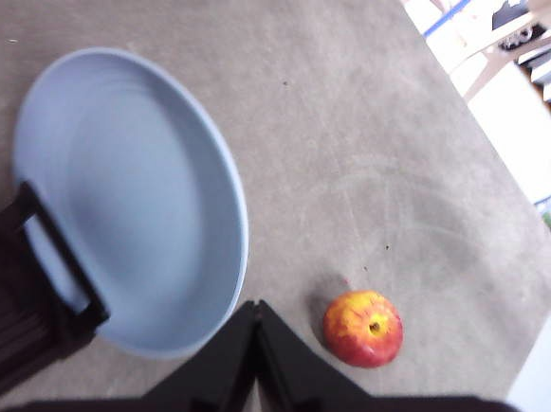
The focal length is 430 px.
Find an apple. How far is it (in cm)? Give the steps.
Location: (362, 322)
Edges: (323, 332), (402, 326)
Size in pixels = √((402 - 323)² + (332 - 326)²) = 79 px
Physical size ≈ 7.5 cm
Depth = focal length · physical size / size in pixels = 430 · 7.5 / 79 = 40.8 cm
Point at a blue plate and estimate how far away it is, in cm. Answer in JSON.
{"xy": [128, 163], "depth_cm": 29.9}
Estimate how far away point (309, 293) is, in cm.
45.9
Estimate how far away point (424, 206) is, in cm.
59.6
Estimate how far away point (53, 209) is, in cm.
33.4
